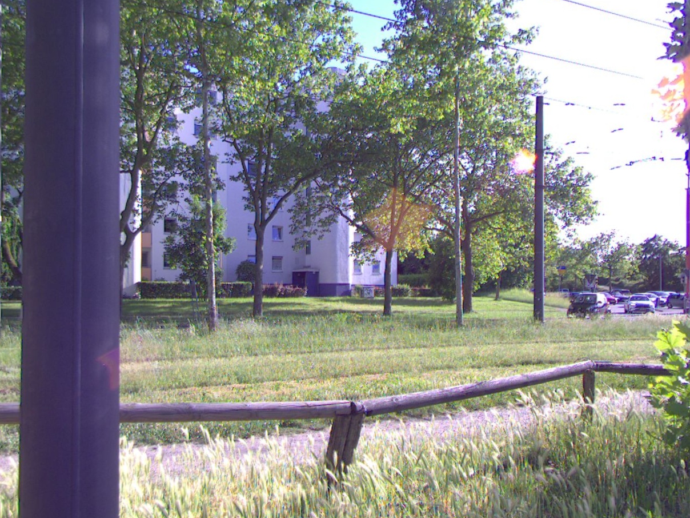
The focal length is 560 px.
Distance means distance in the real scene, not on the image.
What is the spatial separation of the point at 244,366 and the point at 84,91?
24.3ft

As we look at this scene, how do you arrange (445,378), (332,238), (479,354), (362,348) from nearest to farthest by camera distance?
(445,378)
(479,354)
(362,348)
(332,238)

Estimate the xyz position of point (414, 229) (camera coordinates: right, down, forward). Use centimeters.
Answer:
(519, -212, 4373)

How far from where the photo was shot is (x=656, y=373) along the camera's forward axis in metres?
5.00

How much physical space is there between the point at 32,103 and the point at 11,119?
0.13 m

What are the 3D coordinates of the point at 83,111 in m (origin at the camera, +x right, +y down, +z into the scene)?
(-0.87, -0.47, 1.82)

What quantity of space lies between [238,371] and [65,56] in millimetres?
7007

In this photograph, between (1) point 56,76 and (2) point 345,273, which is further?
(2) point 345,273

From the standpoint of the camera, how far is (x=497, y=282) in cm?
6937

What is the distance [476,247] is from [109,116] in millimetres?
42212

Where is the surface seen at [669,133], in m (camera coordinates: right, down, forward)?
(2.61, -0.97, 4.86)

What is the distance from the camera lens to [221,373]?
27.1 ft

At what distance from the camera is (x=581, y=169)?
33.6 m

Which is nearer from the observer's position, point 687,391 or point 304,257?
point 687,391

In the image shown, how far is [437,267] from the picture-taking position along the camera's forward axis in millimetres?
49464

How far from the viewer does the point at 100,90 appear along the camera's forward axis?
1942 millimetres

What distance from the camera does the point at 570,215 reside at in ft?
119

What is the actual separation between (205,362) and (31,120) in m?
7.29

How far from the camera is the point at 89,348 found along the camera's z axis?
33.7 ft

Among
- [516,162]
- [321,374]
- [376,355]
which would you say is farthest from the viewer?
[516,162]

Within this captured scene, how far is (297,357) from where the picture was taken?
9817 millimetres

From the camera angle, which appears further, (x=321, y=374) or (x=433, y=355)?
(x=433, y=355)

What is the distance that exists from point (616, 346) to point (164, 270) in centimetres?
3837
